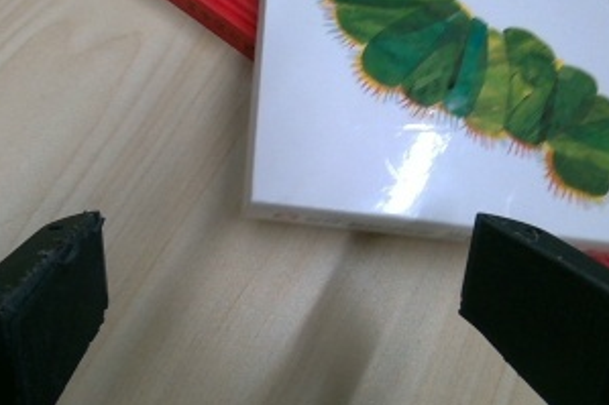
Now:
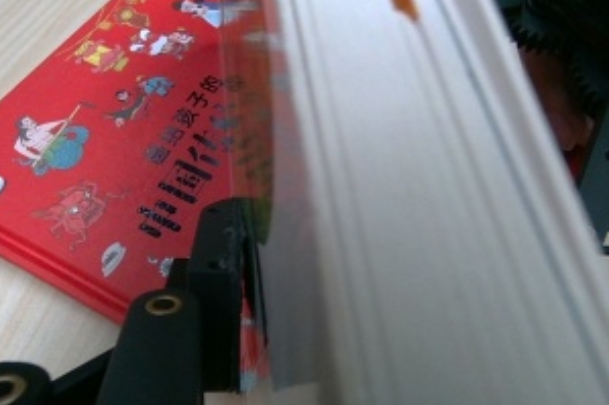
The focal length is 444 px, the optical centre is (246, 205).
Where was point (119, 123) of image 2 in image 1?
out of view
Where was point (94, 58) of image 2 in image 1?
out of view
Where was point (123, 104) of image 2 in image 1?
out of view
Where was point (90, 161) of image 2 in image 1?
out of view
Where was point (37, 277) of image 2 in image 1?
[217, 22]
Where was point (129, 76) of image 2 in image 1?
out of view
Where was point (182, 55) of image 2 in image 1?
out of view
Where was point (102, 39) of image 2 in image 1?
out of view
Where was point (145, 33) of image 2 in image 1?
out of view
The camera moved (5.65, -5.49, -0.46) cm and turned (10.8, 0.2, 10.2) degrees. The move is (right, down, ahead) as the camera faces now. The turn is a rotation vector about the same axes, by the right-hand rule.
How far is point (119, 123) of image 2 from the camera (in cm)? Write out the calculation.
In image 1: out of view, so can't triangulate
Depth: about 18.8 cm
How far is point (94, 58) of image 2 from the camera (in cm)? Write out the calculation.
In image 1: out of view, so can't triangulate
Depth: about 20.4 cm
